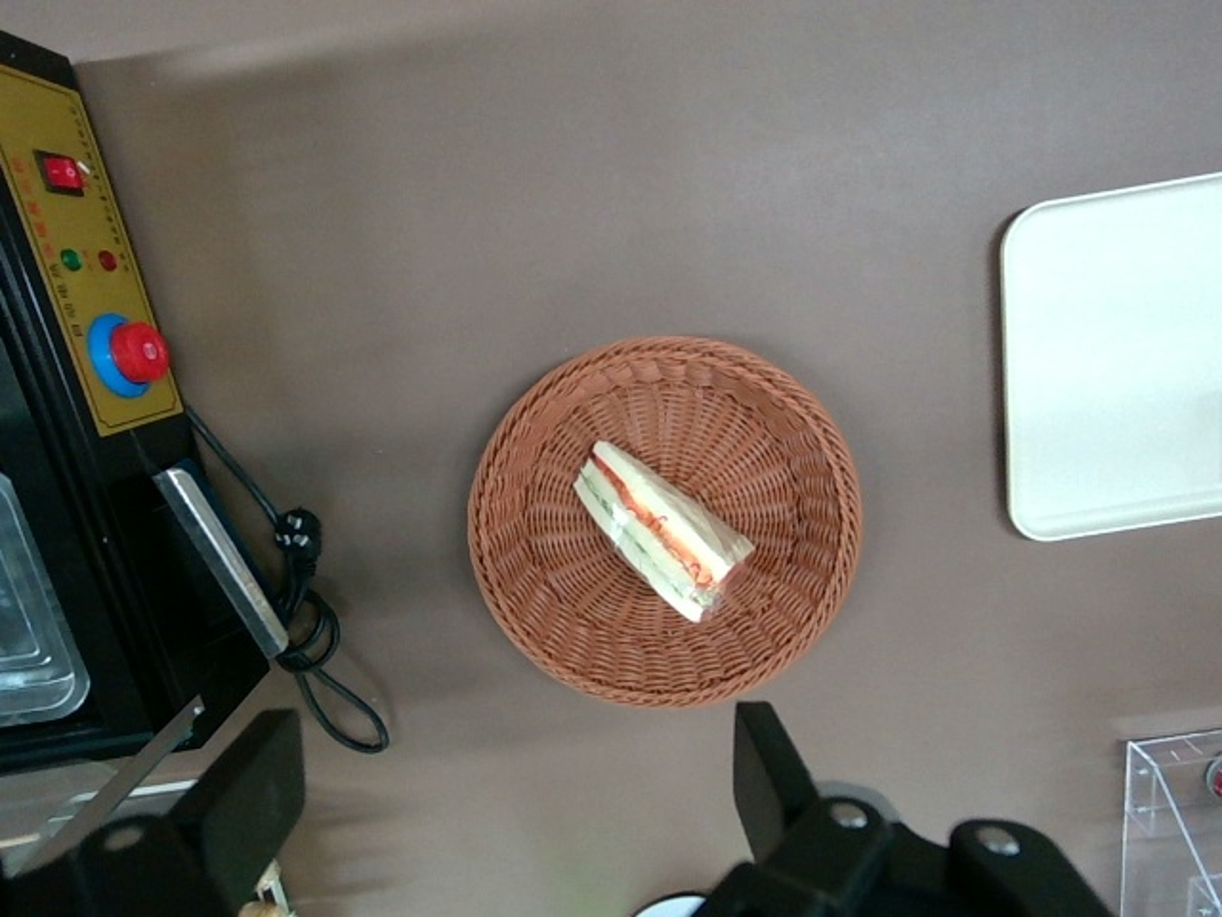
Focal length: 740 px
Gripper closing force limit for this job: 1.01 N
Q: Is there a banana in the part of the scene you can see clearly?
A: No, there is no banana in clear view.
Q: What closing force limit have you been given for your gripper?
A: 1.01 N
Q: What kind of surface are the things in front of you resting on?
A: They are resting on a plain, smooth, greyish-brown surface.
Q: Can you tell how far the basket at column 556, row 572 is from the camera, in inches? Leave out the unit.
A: 24.0
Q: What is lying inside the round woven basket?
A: A wrapped sandwich
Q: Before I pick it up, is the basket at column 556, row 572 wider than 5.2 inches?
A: yes
